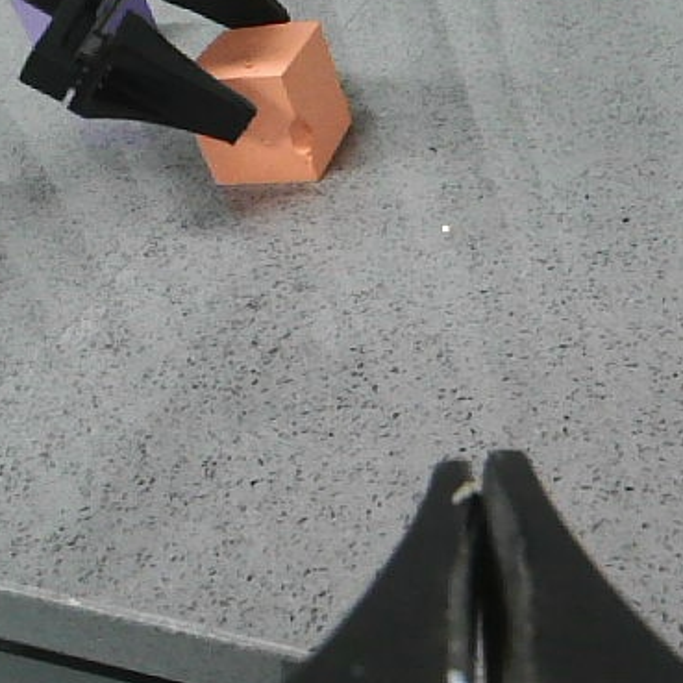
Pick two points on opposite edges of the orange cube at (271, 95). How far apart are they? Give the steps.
True size ≈ 8.1 cm
Endpoints: (266, 26), (278, 181)
Size in pixels = sqrt((278 - 266)^2 + (181 - 26)^2) = 155 px
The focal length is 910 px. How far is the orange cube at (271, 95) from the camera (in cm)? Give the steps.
Distance = focal length * true size / size in pixels = 910 * 8.1 / 155 = 47.6 cm
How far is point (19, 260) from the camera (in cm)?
46.7
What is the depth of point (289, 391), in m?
0.354
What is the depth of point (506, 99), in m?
0.507
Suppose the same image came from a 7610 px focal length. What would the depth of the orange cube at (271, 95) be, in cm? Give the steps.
Distance = focal length * true size / size in pixels = 7610 * 8.1 / 155 = 397.7 cm
